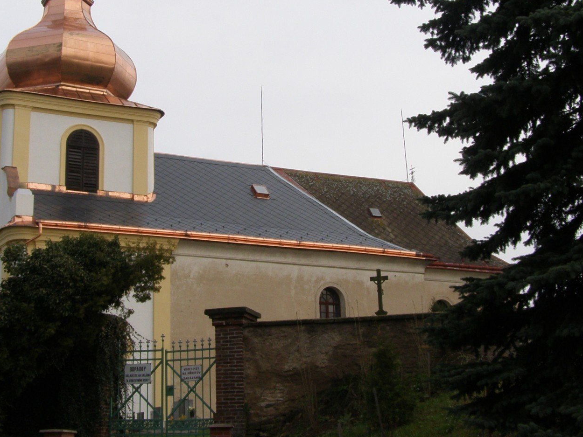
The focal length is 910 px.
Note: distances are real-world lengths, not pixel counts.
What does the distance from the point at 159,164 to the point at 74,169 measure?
372cm

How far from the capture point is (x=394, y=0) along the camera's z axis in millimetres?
9289

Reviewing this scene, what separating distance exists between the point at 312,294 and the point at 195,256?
3.64m

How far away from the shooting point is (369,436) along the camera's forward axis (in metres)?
12.3

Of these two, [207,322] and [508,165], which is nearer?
[508,165]

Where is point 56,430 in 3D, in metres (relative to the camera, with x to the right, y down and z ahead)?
(-3.63, 3.28, 13.94)

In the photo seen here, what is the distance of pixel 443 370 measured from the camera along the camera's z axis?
8.18 meters

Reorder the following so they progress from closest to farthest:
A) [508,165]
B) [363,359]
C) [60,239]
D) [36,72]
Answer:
[508,165] → [363,359] → [60,239] → [36,72]

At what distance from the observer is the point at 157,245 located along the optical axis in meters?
23.1

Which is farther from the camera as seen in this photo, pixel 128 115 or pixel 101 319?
pixel 128 115

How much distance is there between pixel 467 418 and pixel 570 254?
1674 mm

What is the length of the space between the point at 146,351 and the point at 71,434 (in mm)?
2419

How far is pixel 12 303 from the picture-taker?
608 inches

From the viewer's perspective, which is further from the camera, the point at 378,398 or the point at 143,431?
the point at 143,431

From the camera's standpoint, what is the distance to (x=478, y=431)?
10937mm

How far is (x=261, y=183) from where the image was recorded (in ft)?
97.2

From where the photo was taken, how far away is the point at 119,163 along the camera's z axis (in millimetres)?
25862

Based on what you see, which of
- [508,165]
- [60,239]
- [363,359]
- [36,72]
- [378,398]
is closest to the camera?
[508,165]

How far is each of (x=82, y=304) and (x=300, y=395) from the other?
409cm

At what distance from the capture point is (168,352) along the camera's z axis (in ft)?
50.8

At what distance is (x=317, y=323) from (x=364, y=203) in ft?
54.9

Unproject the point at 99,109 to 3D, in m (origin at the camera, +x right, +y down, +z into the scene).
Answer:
(-5.58, -3.17, 25.95)

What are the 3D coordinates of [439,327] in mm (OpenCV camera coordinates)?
(1317, 973, 8317)
